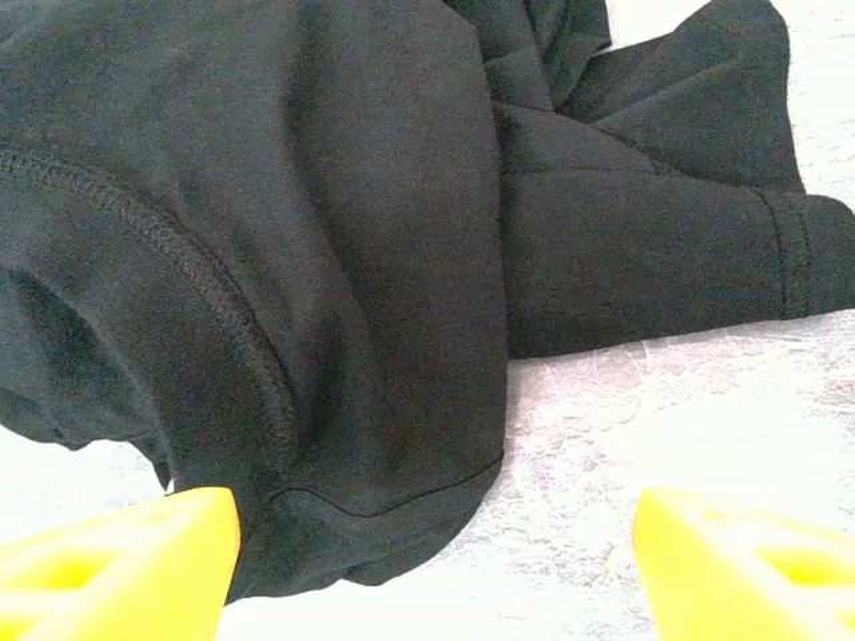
In the plane normal to the approach direction, the tool must move to align with the black soft-fabric t-shirt at (335, 200) by 0.027m to the left and 0.038m up.
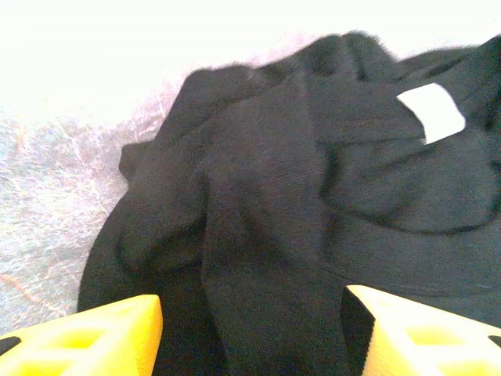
In the plane normal to the approach direction, the tool must move to align with the tag at (432, 112) by 0.086m to the right and 0.041m up.
